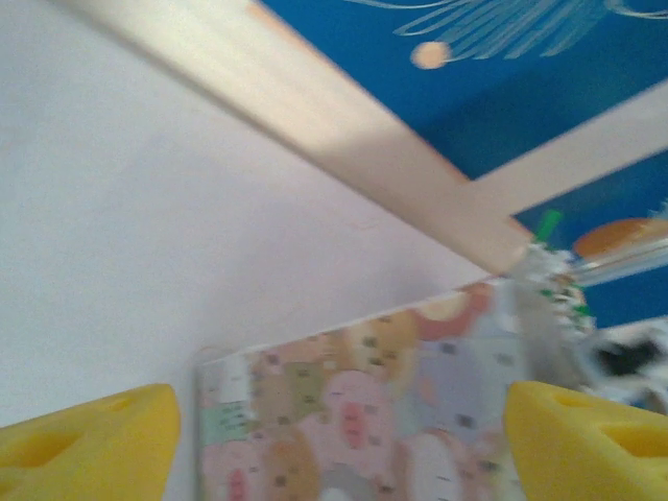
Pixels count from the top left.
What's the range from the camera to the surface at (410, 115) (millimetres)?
545
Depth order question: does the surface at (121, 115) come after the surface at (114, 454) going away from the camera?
yep
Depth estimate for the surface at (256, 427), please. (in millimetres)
293
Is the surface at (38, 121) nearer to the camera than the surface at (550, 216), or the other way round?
surface at (38, 121)
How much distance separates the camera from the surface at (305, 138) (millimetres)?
586
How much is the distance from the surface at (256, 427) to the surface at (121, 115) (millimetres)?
329
